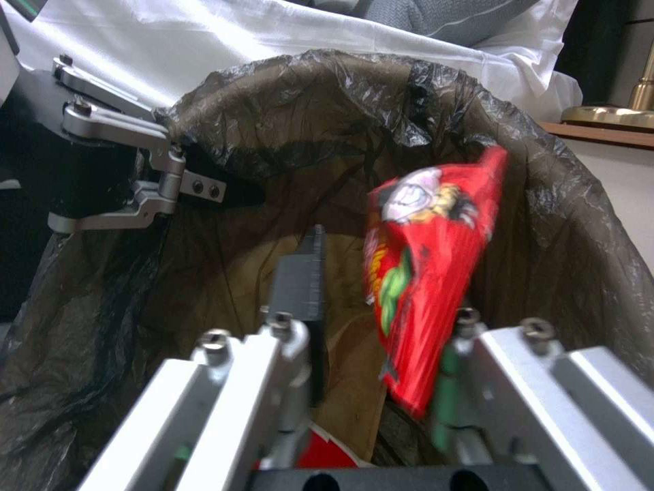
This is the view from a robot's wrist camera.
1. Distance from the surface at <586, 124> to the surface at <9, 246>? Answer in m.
0.853 m.
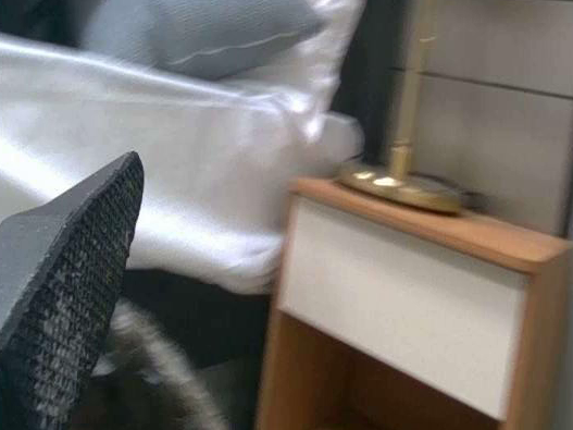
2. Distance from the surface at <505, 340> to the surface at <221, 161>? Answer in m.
0.425 m.
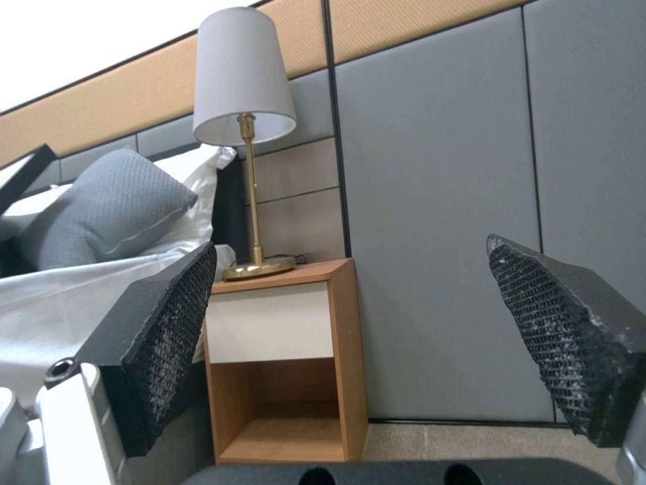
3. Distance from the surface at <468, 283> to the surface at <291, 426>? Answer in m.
0.644 m.
